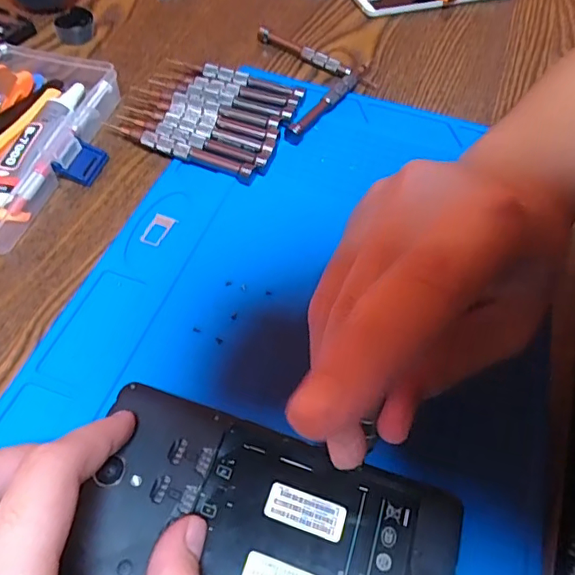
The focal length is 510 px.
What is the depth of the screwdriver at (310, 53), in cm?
38.9
